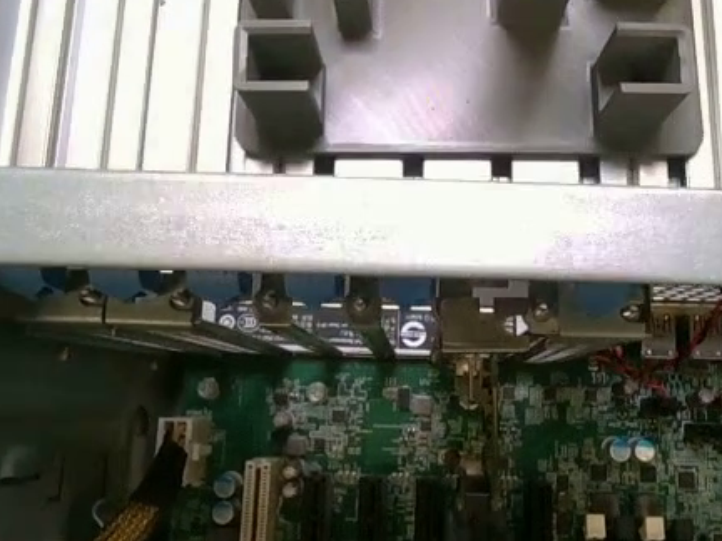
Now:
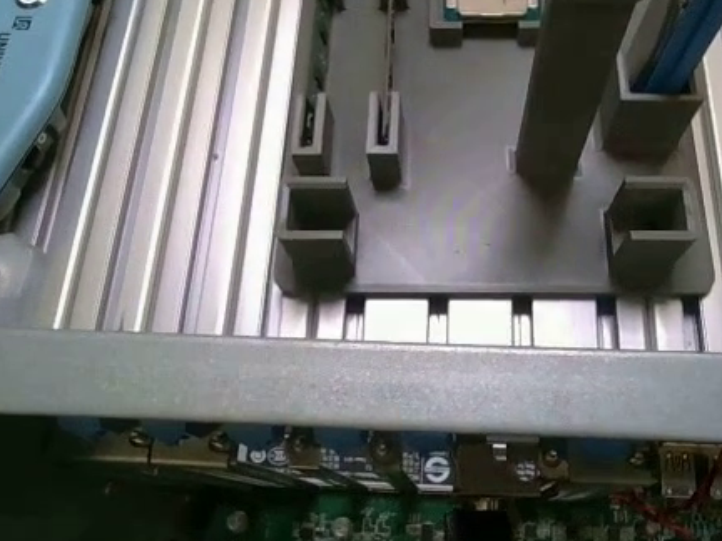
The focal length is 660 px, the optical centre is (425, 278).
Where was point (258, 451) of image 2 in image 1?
[226, 316]
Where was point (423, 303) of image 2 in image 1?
[397, 163]
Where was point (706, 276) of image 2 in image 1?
[695, 135]
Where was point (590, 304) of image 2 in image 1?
[573, 165]
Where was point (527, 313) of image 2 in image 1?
[506, 174]
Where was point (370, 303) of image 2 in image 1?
[340, 163]
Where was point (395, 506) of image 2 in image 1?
[371, 371]
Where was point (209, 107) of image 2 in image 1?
out of view
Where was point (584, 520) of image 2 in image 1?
[562, 381]
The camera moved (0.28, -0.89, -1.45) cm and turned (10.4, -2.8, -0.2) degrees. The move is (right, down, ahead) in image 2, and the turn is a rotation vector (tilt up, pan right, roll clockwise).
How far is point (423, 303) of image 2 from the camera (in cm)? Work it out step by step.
In image 1: (397, 163)
Lens distortion: small
Without the rotation = (397, 163) rotated by (-10.4, 2.8, 0.2) degrees = (430, 284)
Shift in y = 284 - 303 = -19 px
Pixels from centre = 284 - 278 = 6 px
Depth = (focal length * move down - pixels from centre * move ahead) / shift = (660 * (-0.89) - 6 * (-1.45)) / (-19) = (-587.4 - (-8.7)) / (-19) = -578.7 / (-19) = 30.5 cm
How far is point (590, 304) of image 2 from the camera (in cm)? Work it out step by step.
In image 1: (573, 165)
Lens distortion: small
Without the rotation = (573, 165) rotated by (-10.4, 2.8, 0.2) degrees = (605, 286)
Shift in y = 286 - 304 = -18 px
Pixels from centre = 286 - 278 = 8 px
Depth = (focal length * move down - pixels from centre * move ahead) / shift = (660 * (-0.89) - 8 * (-1.45)) / (-18) = (-587.4 - (-11.6)) / (-18) = -575.8 / (-18) = 32.0 cm
